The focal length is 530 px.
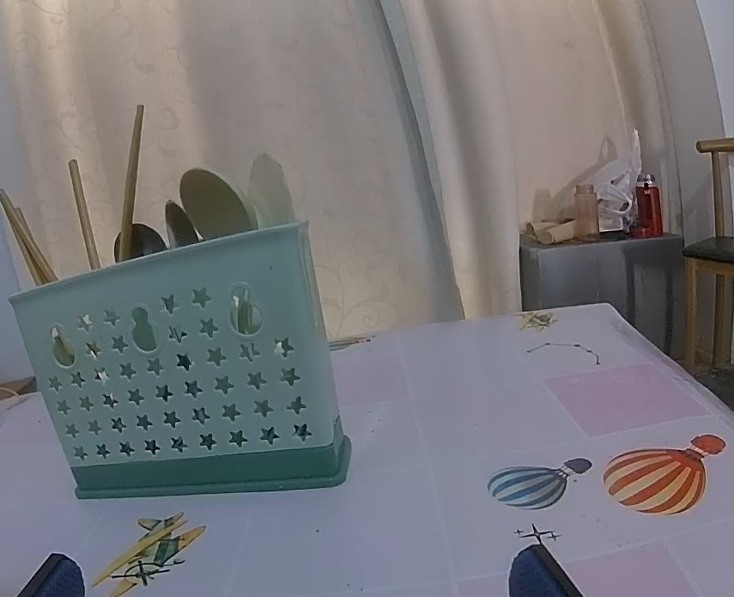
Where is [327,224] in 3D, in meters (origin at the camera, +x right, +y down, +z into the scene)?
(-0.105, -0.206, 1.472)

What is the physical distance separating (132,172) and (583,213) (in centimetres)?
128.1

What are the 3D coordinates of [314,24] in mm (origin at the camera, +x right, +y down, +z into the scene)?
(-117, -796, 1385)

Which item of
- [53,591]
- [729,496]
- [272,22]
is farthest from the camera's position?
[272,22]

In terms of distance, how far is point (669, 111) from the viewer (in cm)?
153.3

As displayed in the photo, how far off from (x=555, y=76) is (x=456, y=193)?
1.820 ft

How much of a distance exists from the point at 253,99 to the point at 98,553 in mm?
1373

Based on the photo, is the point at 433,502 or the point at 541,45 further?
the point at 541,45

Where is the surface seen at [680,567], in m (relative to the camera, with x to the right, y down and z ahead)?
(0.135, 0.099, 0.172)

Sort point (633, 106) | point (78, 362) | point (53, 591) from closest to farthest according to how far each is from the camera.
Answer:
1. point (53, 591)
2. point (78, 362)
3. point (633, 106)

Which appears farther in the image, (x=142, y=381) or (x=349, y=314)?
(x=349, y=314)

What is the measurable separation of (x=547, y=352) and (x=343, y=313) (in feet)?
3.626

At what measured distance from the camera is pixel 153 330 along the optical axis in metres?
0.267

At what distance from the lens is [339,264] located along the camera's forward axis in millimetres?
1490

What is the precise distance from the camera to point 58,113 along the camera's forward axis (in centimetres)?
135.9

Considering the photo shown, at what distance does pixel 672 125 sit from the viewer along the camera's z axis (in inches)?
60.59

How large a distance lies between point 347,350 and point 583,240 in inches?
44.02

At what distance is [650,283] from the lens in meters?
1.431

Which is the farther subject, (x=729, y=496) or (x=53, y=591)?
(x=729, y=496)

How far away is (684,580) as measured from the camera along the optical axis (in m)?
0.164

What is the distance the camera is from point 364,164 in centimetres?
145.8

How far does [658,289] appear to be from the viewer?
4.725 feet

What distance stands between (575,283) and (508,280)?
0.194 m
